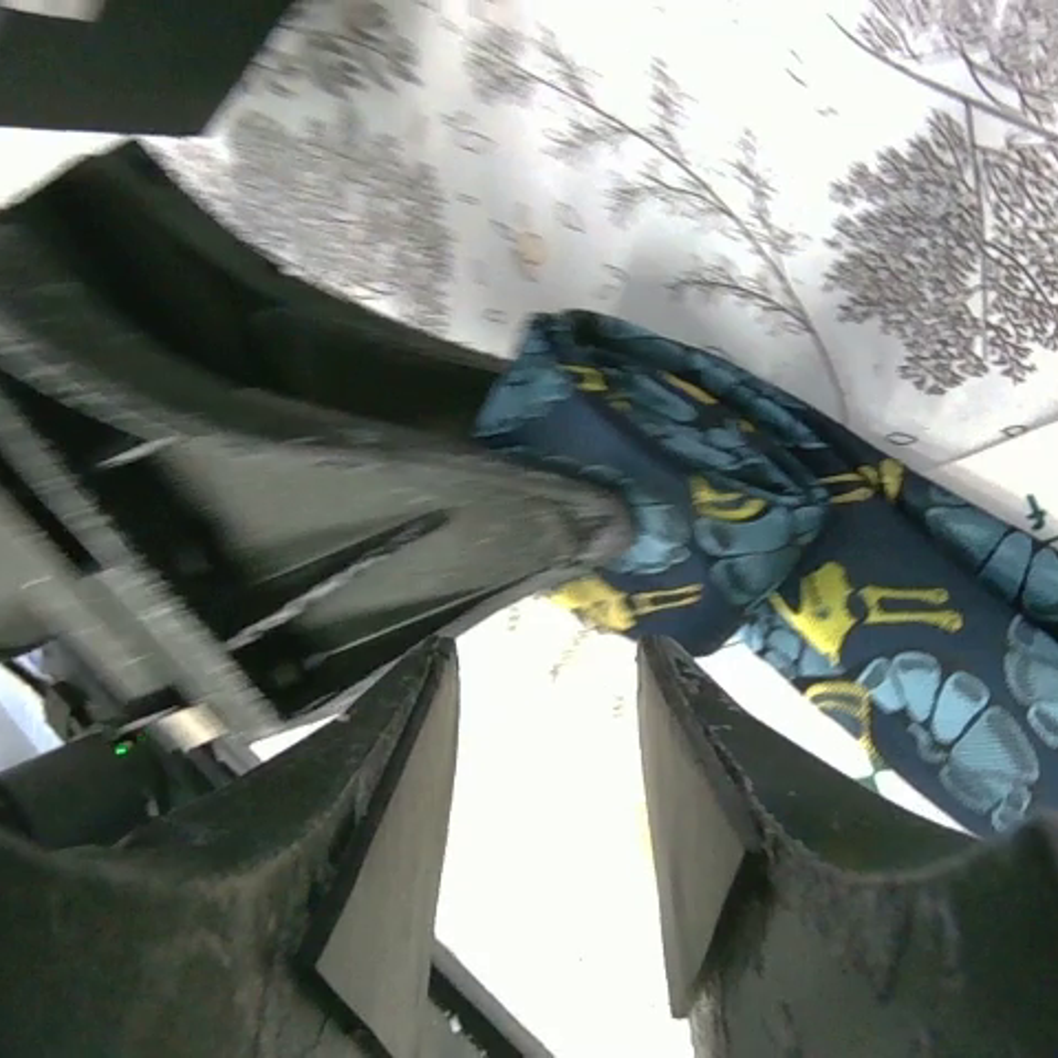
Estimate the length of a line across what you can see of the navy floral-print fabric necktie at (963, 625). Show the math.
True size ≈ 5.4 cm
Endpoints: (887, 767), (1016, 530)
Size in pixels = √((1016 - 887)² + (767 - 530)²) = 270 px
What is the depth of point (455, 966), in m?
0.340
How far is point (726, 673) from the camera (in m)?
0.230
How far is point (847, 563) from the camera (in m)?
0.188
